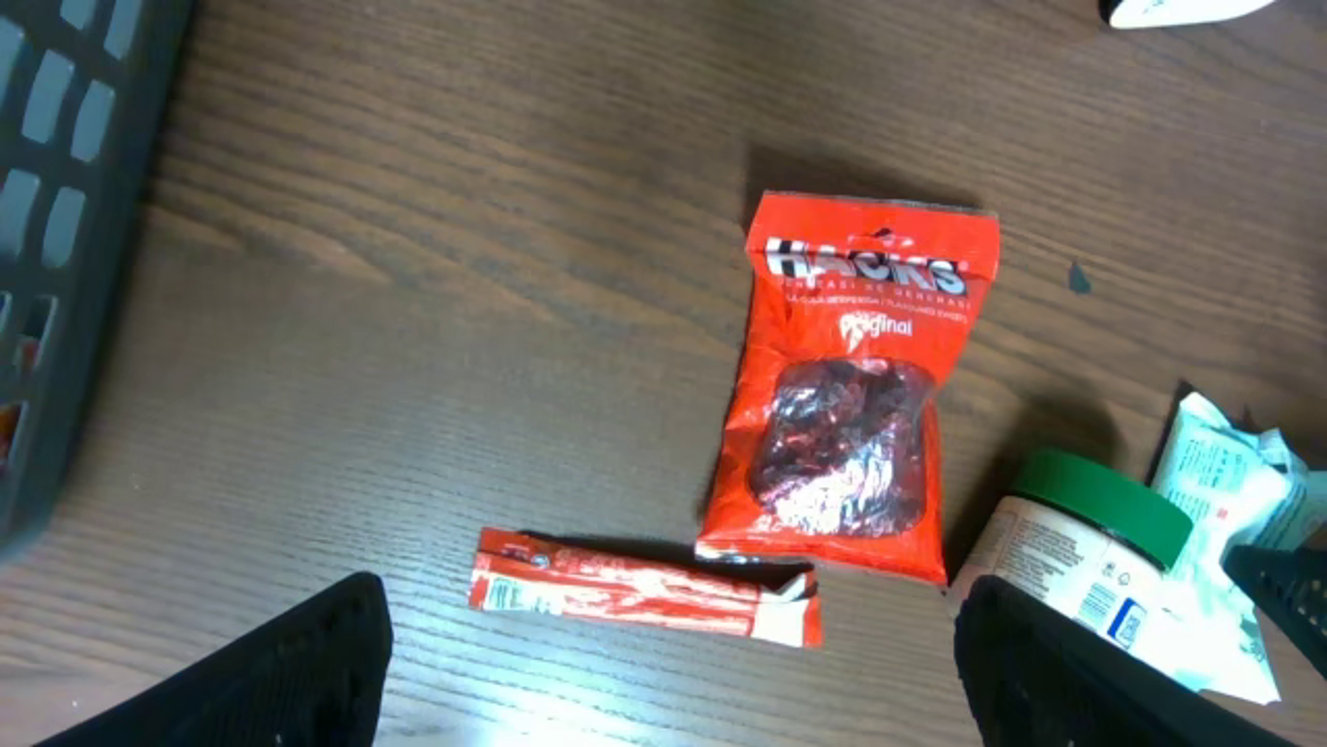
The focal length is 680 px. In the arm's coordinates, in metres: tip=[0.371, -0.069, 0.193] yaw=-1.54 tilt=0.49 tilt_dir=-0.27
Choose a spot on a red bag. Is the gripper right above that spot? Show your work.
Red bag: pixel (873, 268)
Spot straight below the gripper: (594, 454)
Offset right in the picture ≈ 0.113 m
Offset up in the picture ≈ 0.080 m
Picture right, in the arm's axes = (cos(yaw), sin(yaw)) = (cos(-1.54), sin(-1.54)) = (0.031, -1.000)
Picture up, in the arm's axes = (-sin(yaw), cos(yaw)) = (1.000, 0.031)
Move = offset right · picture right + offset up · picture up = 0.113 · (0.031, -1.000) + 0.080 · (1.000, 0.031) = (0.084, -0.111) m
Goal = tip + move = (0.371, -0.069) + (0.084, -0.111) = (0.455, -0.180) m
Distance to move = √(0.084² + (-0.111)²) = 0.139 m
Lined up (within 0.02 m)? 0.139 ≥ 0.02, so no
